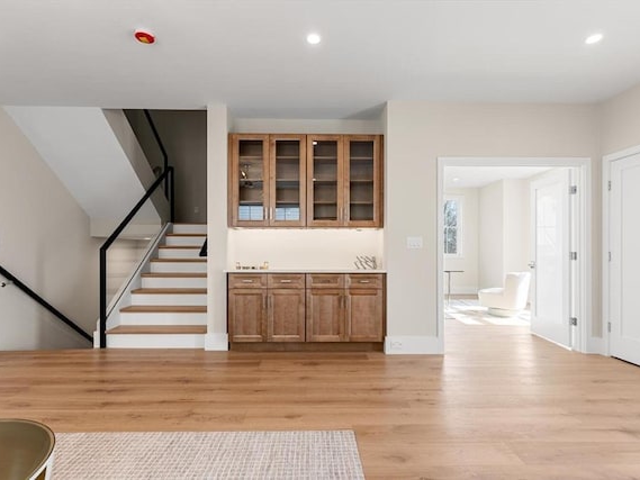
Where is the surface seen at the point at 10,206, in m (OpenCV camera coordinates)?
(-3.65, -0.40, 4.52)

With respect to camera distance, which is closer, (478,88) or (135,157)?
(478,88)

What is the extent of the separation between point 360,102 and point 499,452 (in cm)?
353

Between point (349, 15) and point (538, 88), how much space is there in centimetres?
237

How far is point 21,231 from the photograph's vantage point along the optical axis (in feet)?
15.3

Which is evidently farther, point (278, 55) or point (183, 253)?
point (183, 253)

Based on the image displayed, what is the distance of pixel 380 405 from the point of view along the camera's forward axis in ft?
9.41

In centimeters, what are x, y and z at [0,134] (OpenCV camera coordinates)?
(-368, -122, 442)

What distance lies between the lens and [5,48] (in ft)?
10.2

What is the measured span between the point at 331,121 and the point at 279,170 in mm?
968

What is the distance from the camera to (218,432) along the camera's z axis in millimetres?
2444

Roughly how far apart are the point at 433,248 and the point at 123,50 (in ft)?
11.6

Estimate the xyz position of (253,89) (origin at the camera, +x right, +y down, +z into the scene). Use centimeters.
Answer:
(-68, -155, 395)

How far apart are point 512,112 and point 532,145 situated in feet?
1.44

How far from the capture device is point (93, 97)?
4187 mm

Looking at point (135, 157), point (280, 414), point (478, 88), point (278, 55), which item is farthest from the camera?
point (135, 157)

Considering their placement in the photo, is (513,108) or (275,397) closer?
(275,397)

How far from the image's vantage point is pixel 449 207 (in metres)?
10.0

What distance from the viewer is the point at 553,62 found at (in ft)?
11.0

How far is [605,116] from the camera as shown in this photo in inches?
168

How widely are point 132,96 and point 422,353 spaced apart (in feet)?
13.9

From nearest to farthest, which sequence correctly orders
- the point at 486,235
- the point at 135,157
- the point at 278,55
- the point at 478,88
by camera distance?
the point at 278,55
the point at 478,88
the point at 135,157
the point at 486,235

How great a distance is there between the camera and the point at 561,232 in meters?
4.67
